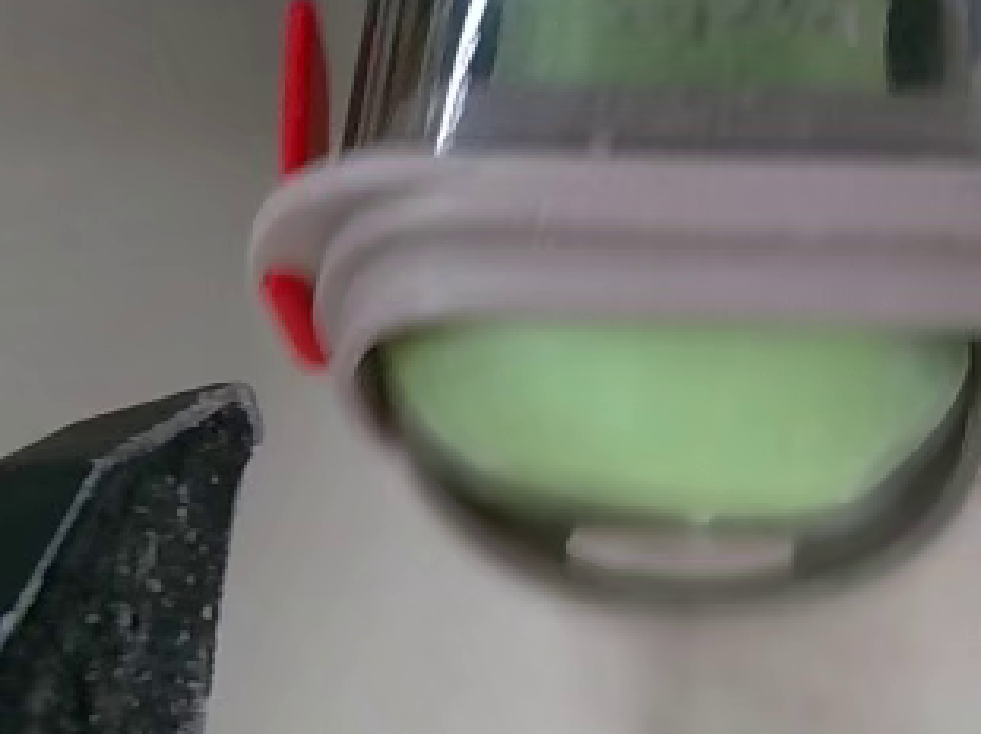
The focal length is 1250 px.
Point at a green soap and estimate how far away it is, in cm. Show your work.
Location: (694, 422)
Opposite edges: (402, 416), (933, 428)
Size in the image = sqrt((933 - 402)^2 + (428 - 416)^2) = 531 px
True size: about 4.1 cm
Distance from the camera = focal length * true size / size in the image = 1250 * 4.1 / 531 = 9.7 cm
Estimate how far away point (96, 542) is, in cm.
7.2
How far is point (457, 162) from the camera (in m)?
0.092
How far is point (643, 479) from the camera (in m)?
0.094
